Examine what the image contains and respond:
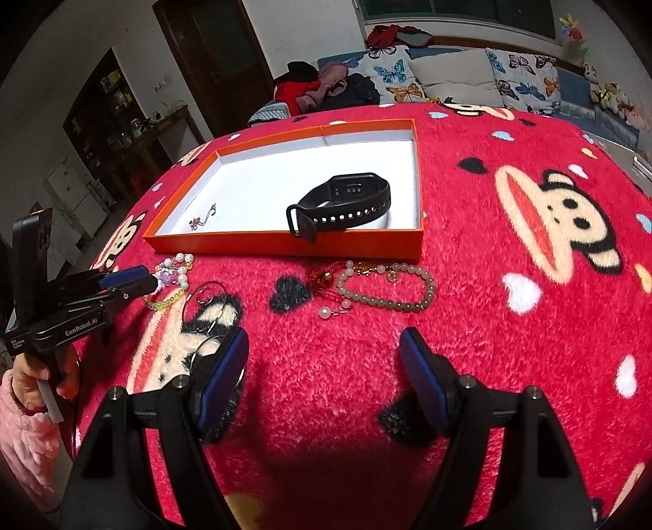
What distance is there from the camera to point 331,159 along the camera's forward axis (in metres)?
0.275

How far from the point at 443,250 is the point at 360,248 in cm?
6.1

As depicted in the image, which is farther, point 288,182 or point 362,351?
point 288,182

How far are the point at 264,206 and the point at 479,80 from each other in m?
1.735

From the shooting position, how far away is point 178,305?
0.196 metres

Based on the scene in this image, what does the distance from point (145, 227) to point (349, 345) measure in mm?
383

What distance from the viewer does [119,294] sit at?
6.19 inches

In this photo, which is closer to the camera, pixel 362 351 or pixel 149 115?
pixel 362 351

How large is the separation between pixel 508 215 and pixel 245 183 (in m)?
0.294

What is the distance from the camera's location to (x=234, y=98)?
1920 millimetres

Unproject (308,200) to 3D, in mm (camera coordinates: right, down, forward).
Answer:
(-15, -52, 194)

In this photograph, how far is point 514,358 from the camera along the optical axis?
4.19 inches

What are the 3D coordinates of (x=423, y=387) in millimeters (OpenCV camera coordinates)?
(38, 48, 84)

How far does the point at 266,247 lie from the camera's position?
191 millimetres

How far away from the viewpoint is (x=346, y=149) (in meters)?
0.281

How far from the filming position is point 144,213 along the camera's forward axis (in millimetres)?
383

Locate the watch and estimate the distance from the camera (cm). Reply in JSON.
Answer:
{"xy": [346, 204], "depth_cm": 14.7}

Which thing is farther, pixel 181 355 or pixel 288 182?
pixel 288 182
